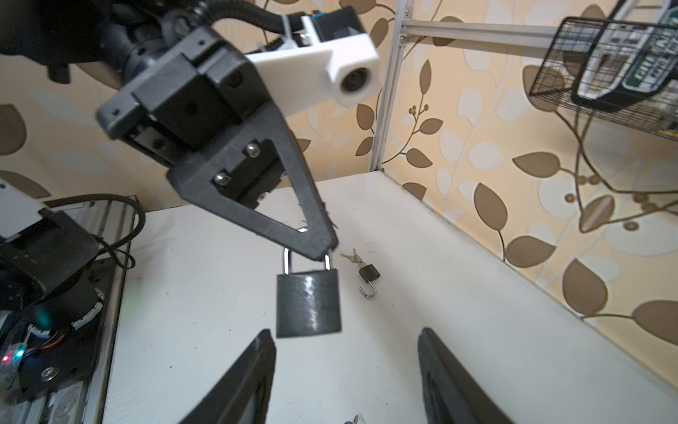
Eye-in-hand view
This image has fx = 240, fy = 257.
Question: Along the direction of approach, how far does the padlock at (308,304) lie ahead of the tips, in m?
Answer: 0.020

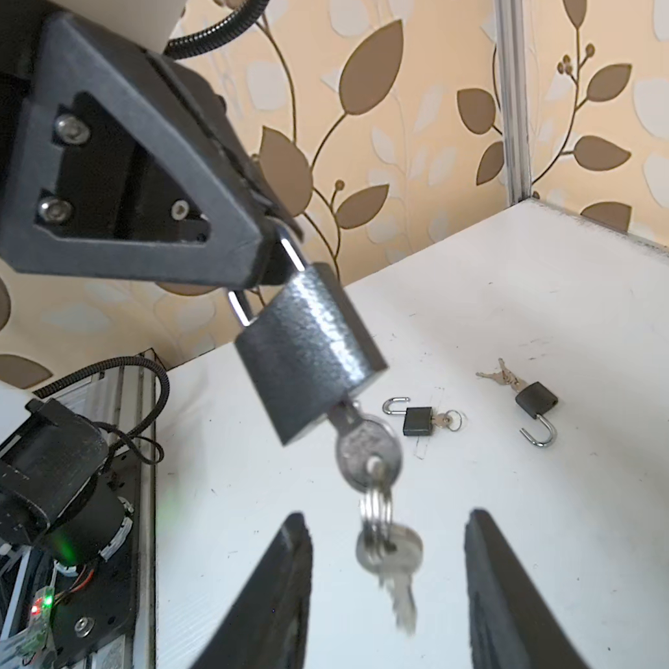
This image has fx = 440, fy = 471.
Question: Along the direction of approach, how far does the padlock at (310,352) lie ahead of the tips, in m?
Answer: 0.020

